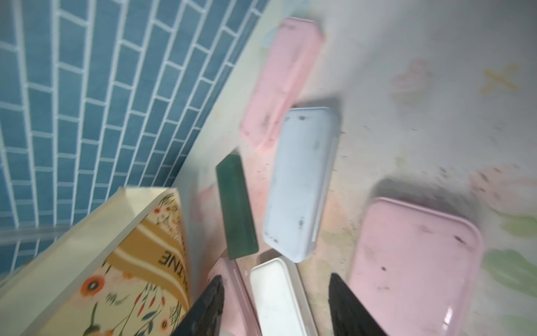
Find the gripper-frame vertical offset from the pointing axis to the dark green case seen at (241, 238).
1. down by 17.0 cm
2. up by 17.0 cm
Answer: 1.
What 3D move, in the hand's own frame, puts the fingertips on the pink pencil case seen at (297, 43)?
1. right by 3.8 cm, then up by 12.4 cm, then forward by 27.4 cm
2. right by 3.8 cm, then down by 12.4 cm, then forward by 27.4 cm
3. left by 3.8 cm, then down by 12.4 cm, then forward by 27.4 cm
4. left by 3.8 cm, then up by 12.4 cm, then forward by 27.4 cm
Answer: 1.
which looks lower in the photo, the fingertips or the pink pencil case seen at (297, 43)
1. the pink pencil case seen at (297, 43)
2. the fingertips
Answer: 2.
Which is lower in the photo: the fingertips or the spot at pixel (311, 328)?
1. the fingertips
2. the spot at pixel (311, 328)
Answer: 2.
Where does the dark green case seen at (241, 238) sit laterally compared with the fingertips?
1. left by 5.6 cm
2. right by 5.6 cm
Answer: 1.
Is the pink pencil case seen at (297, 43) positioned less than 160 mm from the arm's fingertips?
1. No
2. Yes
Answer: 1.
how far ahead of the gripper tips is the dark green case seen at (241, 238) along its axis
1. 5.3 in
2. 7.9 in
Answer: 2.
